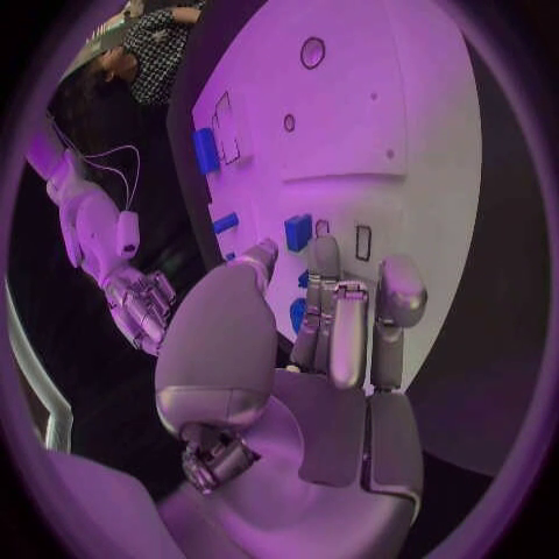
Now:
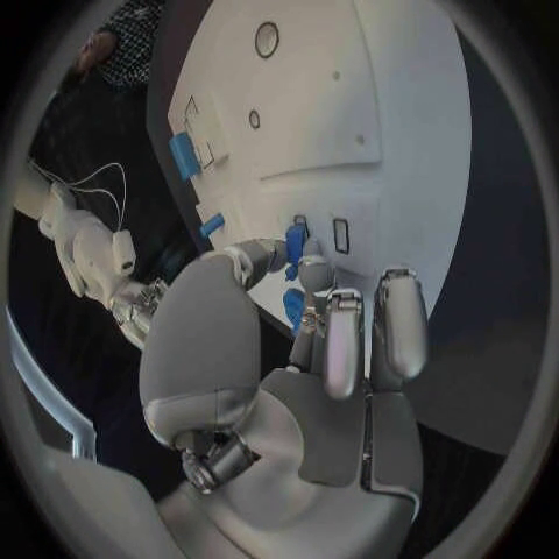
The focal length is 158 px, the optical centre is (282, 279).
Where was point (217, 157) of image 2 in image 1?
[243, 155]
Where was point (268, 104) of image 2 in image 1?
[305, 110]
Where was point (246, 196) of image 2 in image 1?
[266, 198]
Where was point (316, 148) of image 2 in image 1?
[347, 157]
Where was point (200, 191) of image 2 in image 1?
[216, 190]
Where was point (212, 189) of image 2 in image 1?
[229, 188]
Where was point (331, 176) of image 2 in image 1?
[358, 185]
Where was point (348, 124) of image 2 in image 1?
[379, 139]
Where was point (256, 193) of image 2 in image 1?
[278, 196]
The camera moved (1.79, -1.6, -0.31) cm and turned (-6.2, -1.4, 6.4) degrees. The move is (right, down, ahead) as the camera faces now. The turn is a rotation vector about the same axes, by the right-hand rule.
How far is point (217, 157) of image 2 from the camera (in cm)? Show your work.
Match in image 1: (243, 155)
Lens distortion: too large to triangulate
Depth ≈ 14.7 cm
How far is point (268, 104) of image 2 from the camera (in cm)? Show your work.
Match in image 1: (305, 110)
Lens distortion: too large to triangulate
Depth ≈ 8.8 cm
